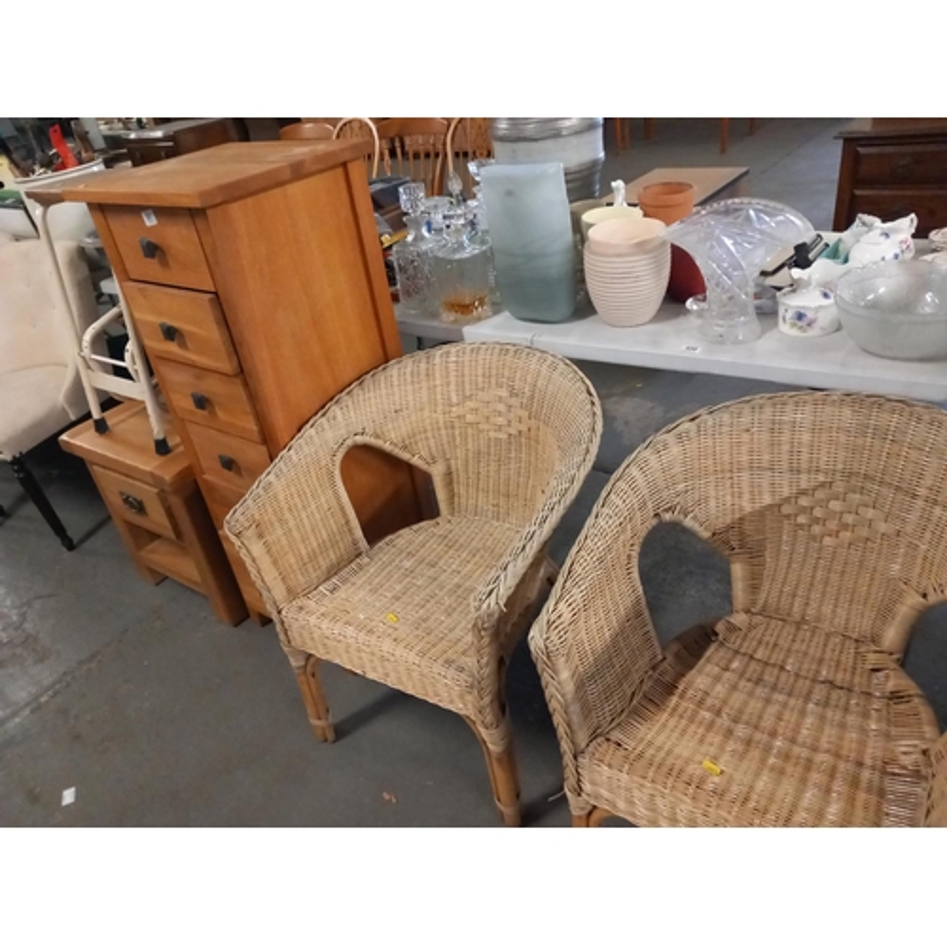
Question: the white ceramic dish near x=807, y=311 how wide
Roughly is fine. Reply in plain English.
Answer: The true width of the white ceramic dish near x=807, y=311 is 0.1 meters.

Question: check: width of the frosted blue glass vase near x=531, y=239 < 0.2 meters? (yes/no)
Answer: yes

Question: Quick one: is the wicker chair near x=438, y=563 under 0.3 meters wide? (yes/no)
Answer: no

